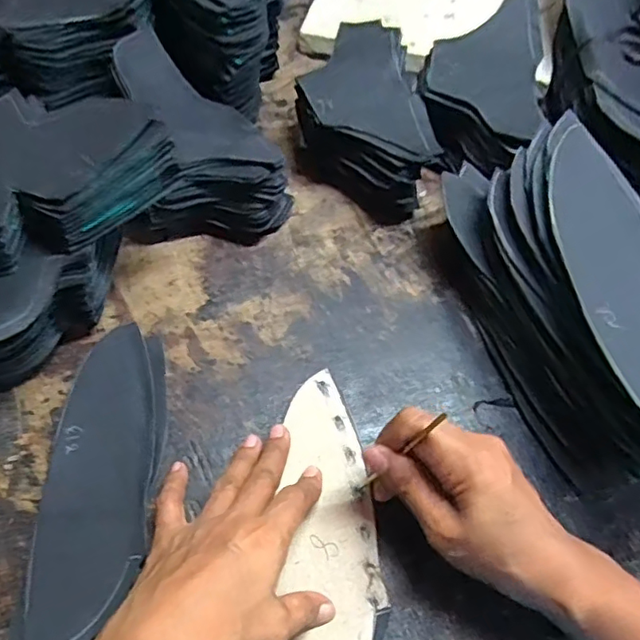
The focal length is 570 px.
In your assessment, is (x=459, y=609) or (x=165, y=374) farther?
(x=165, y=374)

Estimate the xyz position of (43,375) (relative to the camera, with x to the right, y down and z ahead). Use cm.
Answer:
(-19.6, 4.1, 38.3)

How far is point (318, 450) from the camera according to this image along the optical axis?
1.207ft

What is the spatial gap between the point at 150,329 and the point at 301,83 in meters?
0.220

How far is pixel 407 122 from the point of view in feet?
1.528

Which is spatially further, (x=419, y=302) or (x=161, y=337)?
(x=419, y=302)

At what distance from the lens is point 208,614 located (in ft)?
0.762

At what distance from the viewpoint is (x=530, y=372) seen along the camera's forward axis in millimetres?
403

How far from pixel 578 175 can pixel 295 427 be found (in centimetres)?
23.2

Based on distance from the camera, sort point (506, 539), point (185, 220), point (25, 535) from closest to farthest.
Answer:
point (506, 539) → point (25, 535) → point (185, 220)

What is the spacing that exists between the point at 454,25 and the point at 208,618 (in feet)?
1.809

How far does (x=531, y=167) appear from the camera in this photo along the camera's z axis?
41.0 centimetres

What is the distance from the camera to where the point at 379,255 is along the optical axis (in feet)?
1.544

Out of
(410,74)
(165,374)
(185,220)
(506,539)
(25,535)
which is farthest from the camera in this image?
(410,74)

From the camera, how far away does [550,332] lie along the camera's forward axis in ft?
1.232

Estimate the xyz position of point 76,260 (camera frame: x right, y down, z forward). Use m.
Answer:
(-0.154, -0.033, 0.354)

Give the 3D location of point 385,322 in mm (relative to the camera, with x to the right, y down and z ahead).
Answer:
(45, 8, 434)

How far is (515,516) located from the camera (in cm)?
28.8

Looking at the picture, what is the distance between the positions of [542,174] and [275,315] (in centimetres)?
19.4

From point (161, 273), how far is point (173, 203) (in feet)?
0.169

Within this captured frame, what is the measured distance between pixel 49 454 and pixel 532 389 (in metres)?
0.325

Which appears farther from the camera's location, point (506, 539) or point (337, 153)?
point (337, 153)

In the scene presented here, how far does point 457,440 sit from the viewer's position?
0.957ft
